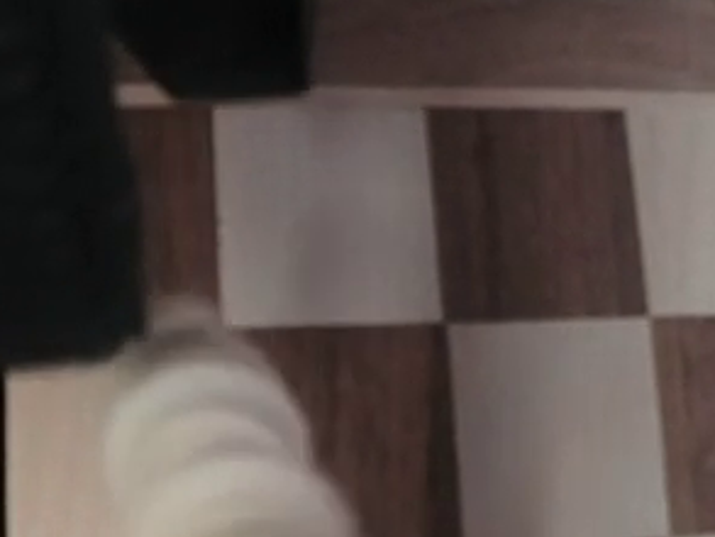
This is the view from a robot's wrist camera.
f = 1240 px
Q: Say the depth of the spot at (79,286).
1: 24 millimeters
2: 13 millimeters
3: 45 millimeters
4: 83 millimeters
A: 4
Q: i need the depth for the spot at (367,255)
1: 167 millimeters
2: 80 millimeters
A: 1
Q: How far back from the lens is the spot at (50,103)?
1: 44 millimeters
2: 71 millimeters
A: 2
Q: camera to the spot at (318,162) distance pls
1: 261 millimeters
2: 109 millimeters
3: 169 millimeters
4: 71 millimeters
A: 3
Q: How far away does the spot at (372,279) sit from the point where this was shot?
1: 262 millimeters
2: 67 millimeters
3: 166 millimeters
4: 106 millimeters
A: 3
Q: Distance of the spot at (147,230) from camera < 220 millimeters?
1: No
2: Yes
A: 2
Q: Between the spot at (367,255) and the spot at (372,279), what's the distance? In mm, please.
A: 3 millimeters.
